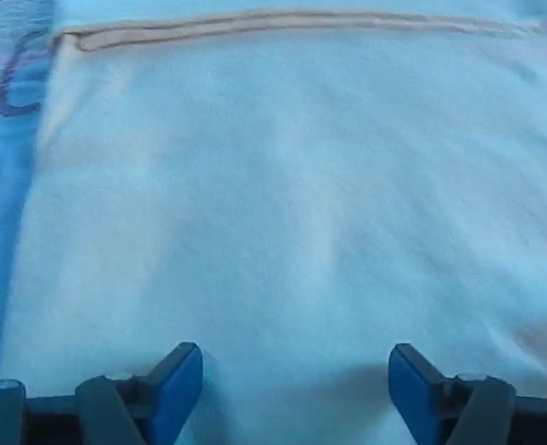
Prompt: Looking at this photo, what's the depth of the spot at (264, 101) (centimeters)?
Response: Maybe 26.0 cm.

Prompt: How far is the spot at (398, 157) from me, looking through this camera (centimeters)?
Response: Roughly 23.3 cm from the viewpoint.

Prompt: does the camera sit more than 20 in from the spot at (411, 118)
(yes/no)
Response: no

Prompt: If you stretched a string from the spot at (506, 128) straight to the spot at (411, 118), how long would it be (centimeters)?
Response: Looks like 5.3 cm.

